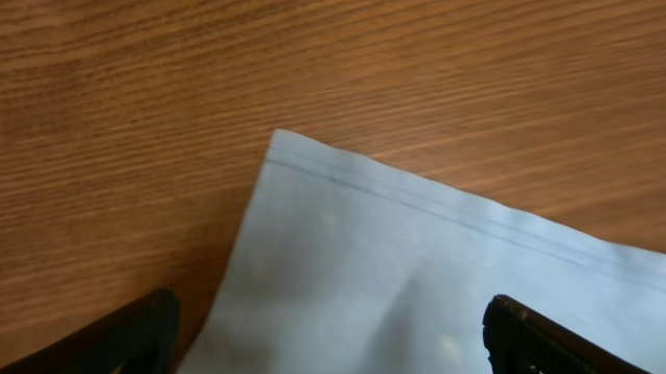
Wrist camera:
As far as I can tell, the surface at (105,309) is 142 millimeters from the camera.
As far as I can tell, the surface at (161,116) is 162 millimeters from the camera.
As far as I can tell, the surface at (577,228) is 157 millimeters from the camera.
